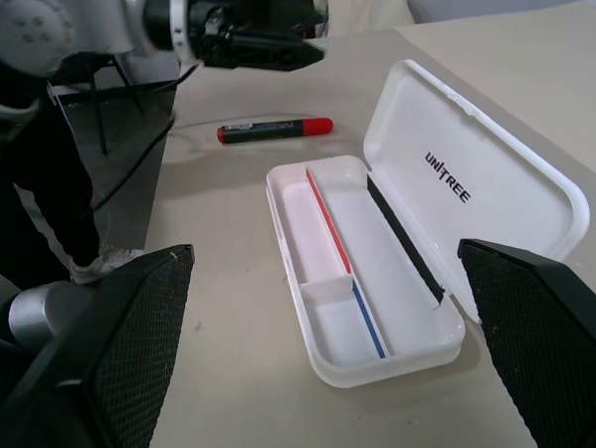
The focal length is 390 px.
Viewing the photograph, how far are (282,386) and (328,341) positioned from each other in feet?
0.120

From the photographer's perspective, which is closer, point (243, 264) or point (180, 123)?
point (243, 264)

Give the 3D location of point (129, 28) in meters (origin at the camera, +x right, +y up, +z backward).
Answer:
(-0.121, 0.141, -0.279)

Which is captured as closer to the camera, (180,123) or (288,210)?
(288,210)

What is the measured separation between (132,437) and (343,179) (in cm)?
29.8

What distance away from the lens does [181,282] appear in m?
0.094

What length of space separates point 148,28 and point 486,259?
287 millimetres

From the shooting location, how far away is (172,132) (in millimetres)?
454

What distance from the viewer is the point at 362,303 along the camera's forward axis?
0.236 m

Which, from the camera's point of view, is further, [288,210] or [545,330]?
[288,210]

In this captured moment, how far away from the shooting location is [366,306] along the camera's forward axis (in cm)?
23.1

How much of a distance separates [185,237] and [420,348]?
0.643 feet

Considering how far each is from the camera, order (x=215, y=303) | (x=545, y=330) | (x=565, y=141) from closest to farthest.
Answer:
(x=545, y=330), (x=215, y=303), (x=565, y=141)

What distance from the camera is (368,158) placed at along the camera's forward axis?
322 millimetres

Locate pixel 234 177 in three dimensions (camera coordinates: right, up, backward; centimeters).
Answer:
(-6.1, 4.4, -37.2)

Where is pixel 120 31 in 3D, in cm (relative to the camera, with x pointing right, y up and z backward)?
(-12.8, 13.9, -27.9)

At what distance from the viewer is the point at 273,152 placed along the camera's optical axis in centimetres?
39.8

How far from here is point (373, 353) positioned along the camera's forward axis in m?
0.220

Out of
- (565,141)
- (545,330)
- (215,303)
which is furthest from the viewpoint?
(565,141)

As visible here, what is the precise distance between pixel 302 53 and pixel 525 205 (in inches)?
7.10

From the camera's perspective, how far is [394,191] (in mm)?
302

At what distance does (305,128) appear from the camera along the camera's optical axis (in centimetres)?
40.1

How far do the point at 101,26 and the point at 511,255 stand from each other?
30.4 cm
